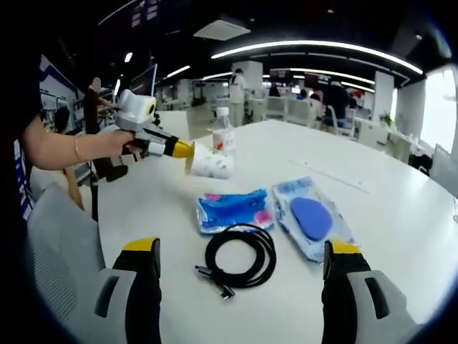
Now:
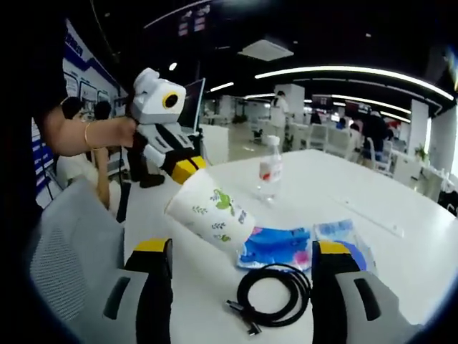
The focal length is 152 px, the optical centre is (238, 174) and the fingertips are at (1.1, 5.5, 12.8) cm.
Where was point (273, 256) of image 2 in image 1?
[233, 219]
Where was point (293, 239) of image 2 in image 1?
[251, 200]
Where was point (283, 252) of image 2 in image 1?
[243, 213]
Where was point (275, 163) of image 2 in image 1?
[227, 132]
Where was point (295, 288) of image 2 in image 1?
[260, 246]
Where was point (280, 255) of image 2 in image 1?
[241, 216]
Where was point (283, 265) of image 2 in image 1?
[244, 225]
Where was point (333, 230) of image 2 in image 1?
[292, 188]
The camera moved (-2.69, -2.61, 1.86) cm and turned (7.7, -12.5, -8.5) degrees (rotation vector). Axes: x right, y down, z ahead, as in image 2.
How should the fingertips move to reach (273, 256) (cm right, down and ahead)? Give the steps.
Match in image 1: (233, 219)
Lens distortion: too large to triangulate
Estimated depth ≈ 22.9 cm
Right of the camera ≈ 5.9 cm
Down from the camera ≈ 14.2 cm
From the fingertips = (right, down, depth) - fingertips = (5.9, 14.2, 22.9) - (1.1, 5.5, 12.8) = (4.8, 8.7, 10.1) cm
Would closing now pinch that exact spot? no
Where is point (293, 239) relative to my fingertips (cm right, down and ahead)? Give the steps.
Match in image 1: (251, 200)
Lens distortion: too large to triangulate
Estimated depth ≈ 23.4 cm
Right of the camera ≈ 9.5 cm
Down from the camera ≈ 11.3 cm
From the fingertips = (right, down, depth) - fingertips = (9.5, 11.3, 23.4) - (1.1, 5.5, 12.8) = (8.4, 5.8, 10.6) cm
Would closing now pinch that exact spot? no
